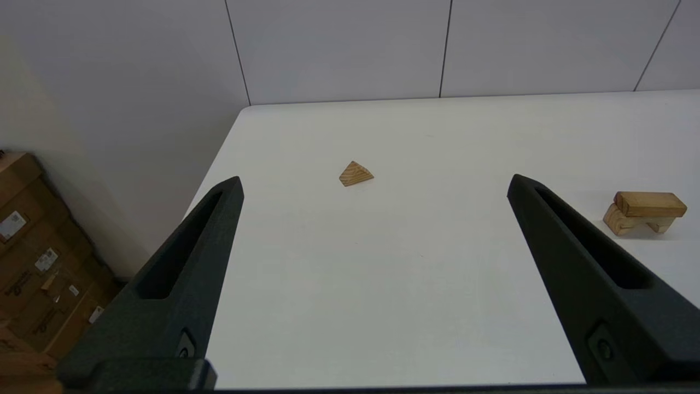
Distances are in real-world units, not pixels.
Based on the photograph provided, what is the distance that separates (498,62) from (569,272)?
700 millimetres

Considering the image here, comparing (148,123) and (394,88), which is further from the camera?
(148,123)

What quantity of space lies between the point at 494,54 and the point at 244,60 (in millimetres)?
482

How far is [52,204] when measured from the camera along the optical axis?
3.095 feet

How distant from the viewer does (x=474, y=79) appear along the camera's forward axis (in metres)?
0.707

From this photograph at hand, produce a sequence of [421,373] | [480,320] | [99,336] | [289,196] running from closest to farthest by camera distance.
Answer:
[99,336] < [421,373] < [480,320] < [289,196]

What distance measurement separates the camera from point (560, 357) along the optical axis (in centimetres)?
31.9

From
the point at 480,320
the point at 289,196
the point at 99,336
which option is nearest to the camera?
the point at 99,336

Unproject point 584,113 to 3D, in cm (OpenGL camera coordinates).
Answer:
(43.9, 16.9, -66.9)

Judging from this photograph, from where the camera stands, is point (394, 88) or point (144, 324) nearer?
point (144, 324)

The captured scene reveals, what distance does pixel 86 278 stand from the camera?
1079 millimetres

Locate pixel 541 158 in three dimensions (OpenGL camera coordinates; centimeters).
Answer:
(29.8, 6.9, -56.1)

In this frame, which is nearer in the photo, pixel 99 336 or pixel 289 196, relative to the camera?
pixel 99 336

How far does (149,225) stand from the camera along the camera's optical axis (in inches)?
39.54

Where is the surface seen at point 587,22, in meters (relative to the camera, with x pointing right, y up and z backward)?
(0.425, 0.328, -0.640)

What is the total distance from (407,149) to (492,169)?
13.9cm

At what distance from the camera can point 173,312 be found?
0.069 meters

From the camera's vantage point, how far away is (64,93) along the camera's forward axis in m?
0.737

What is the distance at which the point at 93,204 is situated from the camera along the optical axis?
959mm

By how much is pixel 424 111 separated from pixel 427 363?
1.629 ft

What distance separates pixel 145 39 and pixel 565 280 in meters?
0.792

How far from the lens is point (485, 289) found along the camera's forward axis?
377mm

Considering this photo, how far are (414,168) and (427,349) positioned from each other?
0.957 ft
